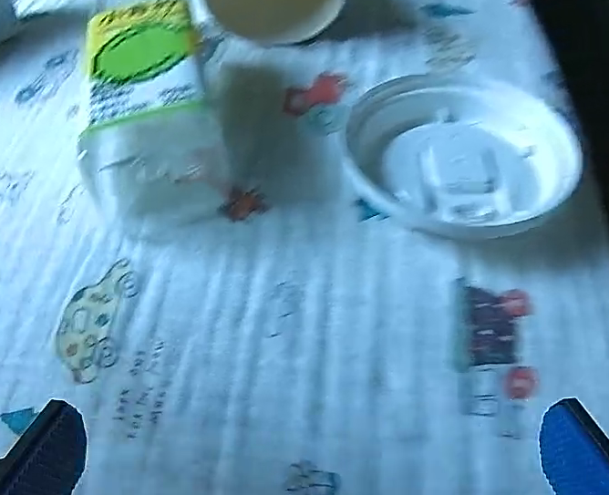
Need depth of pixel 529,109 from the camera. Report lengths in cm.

22.6 cm

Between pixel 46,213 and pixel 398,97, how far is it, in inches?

6.4 in

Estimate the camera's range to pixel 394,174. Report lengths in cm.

22.5 cm

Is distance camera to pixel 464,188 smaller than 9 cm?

No

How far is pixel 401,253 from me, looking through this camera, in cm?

20.3 cm

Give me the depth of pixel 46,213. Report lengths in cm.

22.5 cm

